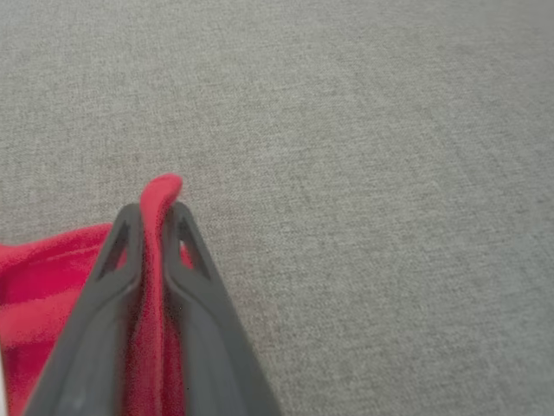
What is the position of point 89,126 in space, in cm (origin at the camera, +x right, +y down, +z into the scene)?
(-7.5, -3.3, 16.0)

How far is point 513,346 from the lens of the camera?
137mm

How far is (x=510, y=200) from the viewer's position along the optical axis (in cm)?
16.7

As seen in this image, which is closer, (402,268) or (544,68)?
(402,268)

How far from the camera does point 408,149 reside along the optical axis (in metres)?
0.17

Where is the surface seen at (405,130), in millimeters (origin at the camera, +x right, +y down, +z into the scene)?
(49, -31, 181)

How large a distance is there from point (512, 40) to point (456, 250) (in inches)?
5.49

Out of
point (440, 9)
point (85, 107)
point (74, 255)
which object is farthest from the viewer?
point (440, 9)

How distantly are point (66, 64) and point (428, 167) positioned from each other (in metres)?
0.16

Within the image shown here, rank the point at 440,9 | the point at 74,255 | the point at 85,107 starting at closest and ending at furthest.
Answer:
the point at 74,255, the point at 85,107, the point at 440,9

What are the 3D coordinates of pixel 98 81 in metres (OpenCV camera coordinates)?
(-0.080, -0.057, 0.177)

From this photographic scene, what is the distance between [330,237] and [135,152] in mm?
76

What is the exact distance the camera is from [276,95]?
184 millimetres

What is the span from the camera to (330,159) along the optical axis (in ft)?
0.55

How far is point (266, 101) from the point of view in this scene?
0.592ft

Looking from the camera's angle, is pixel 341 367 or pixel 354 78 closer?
pixel 341 367

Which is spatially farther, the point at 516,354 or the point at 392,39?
the point at 392,39

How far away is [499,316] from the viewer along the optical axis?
0.14 metres

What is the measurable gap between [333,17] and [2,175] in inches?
7.15

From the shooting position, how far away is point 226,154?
16.1 centimetres

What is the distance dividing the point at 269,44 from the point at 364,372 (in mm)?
150

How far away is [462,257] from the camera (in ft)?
0.49

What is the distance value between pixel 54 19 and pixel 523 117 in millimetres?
230
